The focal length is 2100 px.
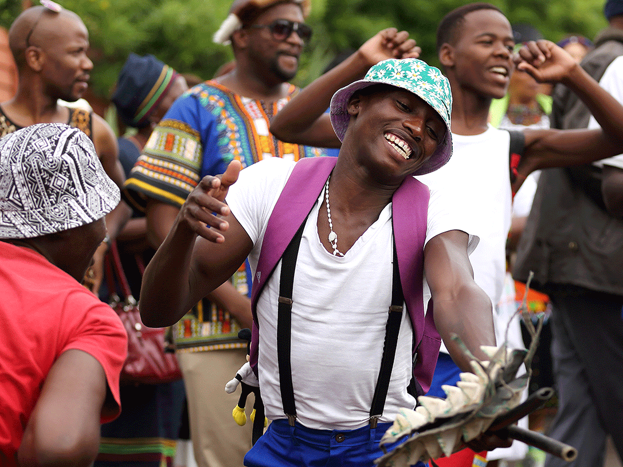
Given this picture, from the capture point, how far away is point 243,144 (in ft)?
30.9

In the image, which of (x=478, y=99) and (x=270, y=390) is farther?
(x=478, y=99)

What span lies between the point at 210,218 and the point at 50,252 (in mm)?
461

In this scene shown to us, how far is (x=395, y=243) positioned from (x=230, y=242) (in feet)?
1.67

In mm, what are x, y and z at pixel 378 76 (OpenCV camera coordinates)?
(199, -466, 6253)

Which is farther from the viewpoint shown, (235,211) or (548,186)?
(548,186)

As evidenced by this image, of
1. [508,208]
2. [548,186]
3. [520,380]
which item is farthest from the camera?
[548,186]

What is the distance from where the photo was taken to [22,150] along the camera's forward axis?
5603 millimetres

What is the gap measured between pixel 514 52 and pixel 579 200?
1.98 meters

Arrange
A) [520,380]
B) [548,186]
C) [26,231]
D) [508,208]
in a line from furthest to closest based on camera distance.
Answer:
[548,186] > [508,208] > [26,231] > [520,380]

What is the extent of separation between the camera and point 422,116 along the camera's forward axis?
6235 millimetres

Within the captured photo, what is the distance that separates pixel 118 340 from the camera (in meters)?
5.40

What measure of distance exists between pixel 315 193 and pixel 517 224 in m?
7.96

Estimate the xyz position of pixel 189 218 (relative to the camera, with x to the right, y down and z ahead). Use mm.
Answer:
(-330, -40, 5711)

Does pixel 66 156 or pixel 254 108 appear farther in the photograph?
pixel 254 108

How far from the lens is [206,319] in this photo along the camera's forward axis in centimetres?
933

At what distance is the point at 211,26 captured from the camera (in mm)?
25756

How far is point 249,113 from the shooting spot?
9637 millimetres

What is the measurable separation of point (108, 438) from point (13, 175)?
571 centimetres

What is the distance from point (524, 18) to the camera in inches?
1631

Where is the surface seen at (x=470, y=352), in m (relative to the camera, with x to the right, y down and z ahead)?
(0.40, 0.30, 5.26)

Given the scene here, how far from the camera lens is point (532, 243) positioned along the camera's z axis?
456 inches

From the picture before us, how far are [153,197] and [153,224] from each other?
166 mm
